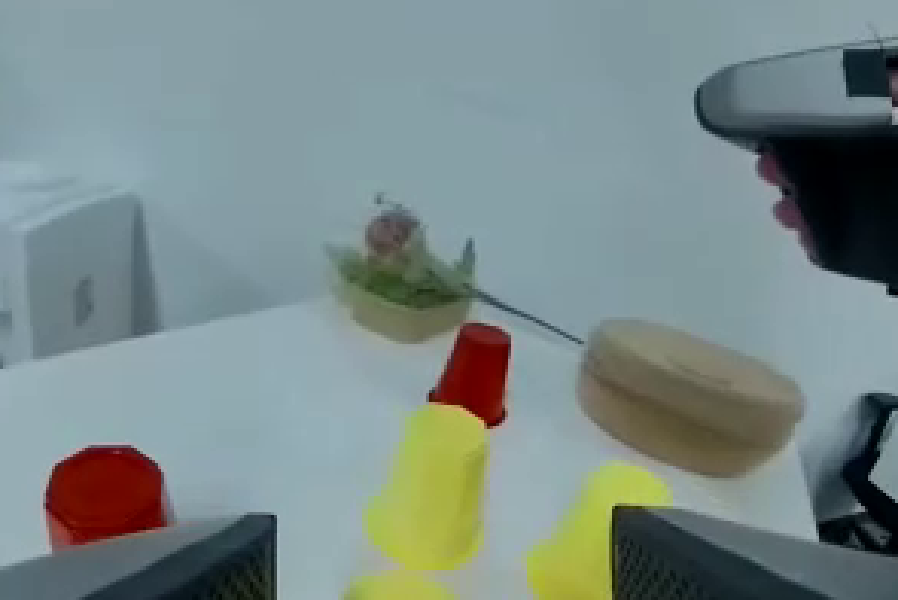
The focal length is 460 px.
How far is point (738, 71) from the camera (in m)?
0.160
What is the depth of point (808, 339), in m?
1.011
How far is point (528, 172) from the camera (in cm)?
75.8
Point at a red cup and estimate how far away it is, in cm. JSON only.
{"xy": [476, 367], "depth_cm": 38.2}
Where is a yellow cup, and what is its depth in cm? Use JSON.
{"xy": [570, 583], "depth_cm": 22.1}
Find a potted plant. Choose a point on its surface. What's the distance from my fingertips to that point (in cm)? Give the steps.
Where the fingertips would meet: at (480, 492), depth ≈ 11.0 cm
Potted plant: at (397, 284), depth ≈ 53.7 cm
Ahead = object depth - fingertip depth = 53.7 - 11.0 = 42.7 cm
Right of the fingertips ≈ -6.8 cm
Down from the fingertips ≈ -4.9 cm
Distance = sqrt(ahead^2 + right^2 + down^2) = sqrt(42.7^2 + (-6.8)^2 + (-4.9)^2) = 43.5 cm
